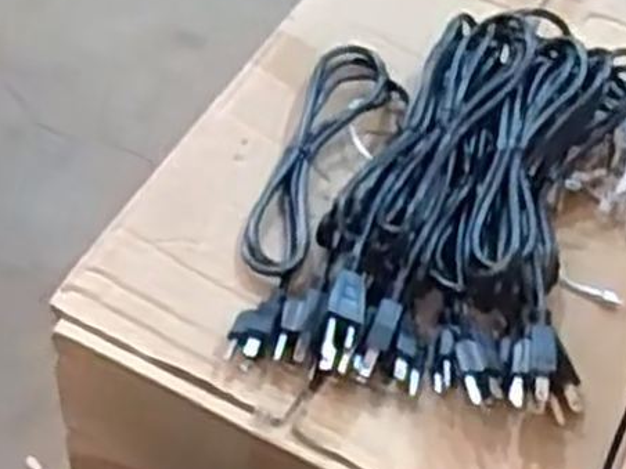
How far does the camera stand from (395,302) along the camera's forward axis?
68.5 cm

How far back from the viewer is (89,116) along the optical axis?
7.246ft

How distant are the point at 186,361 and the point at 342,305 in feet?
0.335

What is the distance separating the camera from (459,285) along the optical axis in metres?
0.707

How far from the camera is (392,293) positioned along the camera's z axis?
2.288ft

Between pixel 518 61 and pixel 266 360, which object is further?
pixel 518 61

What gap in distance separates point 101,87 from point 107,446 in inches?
63.34

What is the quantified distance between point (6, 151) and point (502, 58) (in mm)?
1390

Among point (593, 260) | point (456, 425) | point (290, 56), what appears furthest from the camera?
point (290, 56)

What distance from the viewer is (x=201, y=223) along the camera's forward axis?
2.420ft

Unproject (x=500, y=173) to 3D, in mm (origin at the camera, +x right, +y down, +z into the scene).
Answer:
(128, -42, 748)

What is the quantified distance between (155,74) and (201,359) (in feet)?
5.467

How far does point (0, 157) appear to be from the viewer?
2.002 m

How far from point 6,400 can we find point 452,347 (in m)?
1.301

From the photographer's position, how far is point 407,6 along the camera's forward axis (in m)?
0.919

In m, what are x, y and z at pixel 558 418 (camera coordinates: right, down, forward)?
(0.148, 0.111, 0.666)

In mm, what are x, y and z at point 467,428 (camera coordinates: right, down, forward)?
(93, 117, 667)

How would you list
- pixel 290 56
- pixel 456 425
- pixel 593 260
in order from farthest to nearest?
1. pixel 290 56
2. pixel 593 260
3. pixel 456 425

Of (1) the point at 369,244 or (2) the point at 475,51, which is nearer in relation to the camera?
(1) the point at 369,244

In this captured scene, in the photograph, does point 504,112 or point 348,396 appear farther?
point 504,112

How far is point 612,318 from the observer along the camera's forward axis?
28.45 inches

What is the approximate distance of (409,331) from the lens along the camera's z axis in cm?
69.4

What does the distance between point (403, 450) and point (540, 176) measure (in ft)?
0.737
